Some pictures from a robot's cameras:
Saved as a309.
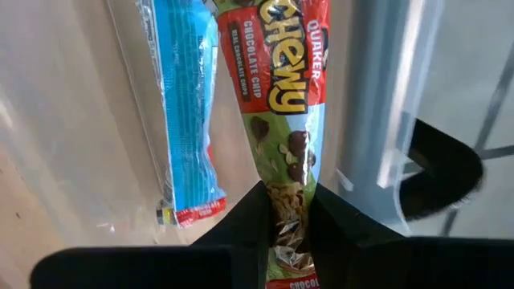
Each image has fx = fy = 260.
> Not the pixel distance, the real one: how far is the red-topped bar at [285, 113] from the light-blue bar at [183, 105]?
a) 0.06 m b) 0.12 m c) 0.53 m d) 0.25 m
a
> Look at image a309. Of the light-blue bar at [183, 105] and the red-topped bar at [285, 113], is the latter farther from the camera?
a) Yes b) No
b
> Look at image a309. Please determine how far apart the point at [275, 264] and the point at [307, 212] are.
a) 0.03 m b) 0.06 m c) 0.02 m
c
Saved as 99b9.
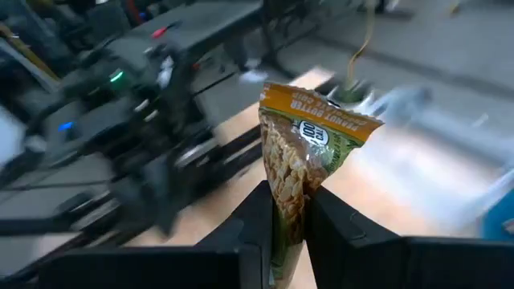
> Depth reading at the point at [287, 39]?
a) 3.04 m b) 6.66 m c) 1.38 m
a
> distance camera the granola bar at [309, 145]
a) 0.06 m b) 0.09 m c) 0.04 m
b
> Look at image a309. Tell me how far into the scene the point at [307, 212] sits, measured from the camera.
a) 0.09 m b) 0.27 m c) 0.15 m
a
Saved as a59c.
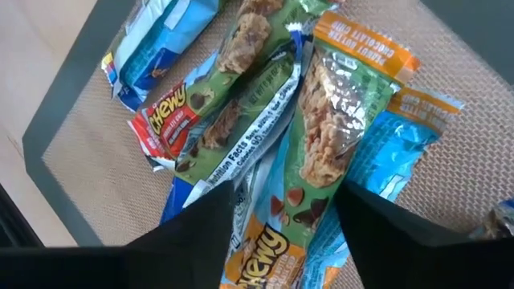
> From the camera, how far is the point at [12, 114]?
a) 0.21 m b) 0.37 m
a
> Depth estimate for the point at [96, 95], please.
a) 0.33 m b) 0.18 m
b
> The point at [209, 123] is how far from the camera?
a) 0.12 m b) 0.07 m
a
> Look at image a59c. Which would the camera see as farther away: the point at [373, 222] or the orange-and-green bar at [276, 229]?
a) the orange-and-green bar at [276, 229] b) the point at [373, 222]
a
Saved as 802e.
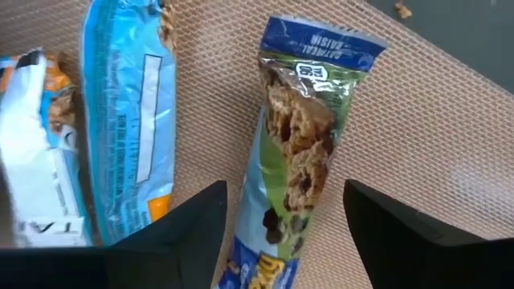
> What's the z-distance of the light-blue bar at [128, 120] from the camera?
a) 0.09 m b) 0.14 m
a
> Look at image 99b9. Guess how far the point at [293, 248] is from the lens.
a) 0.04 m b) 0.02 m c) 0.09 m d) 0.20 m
c
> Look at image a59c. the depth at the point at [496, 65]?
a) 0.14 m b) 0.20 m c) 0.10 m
c
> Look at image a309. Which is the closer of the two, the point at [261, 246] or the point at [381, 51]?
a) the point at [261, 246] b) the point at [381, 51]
a
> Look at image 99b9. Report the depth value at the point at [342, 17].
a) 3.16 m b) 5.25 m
a
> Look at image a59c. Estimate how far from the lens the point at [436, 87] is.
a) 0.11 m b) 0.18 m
a
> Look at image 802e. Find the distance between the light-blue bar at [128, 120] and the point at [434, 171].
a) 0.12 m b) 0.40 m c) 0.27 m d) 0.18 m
a
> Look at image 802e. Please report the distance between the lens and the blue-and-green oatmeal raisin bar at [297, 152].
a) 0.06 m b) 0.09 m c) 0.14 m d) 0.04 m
b
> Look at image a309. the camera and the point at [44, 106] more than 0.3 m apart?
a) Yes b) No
b
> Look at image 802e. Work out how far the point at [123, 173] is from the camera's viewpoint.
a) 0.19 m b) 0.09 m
b
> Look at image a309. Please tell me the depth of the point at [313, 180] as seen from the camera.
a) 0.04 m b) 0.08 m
b
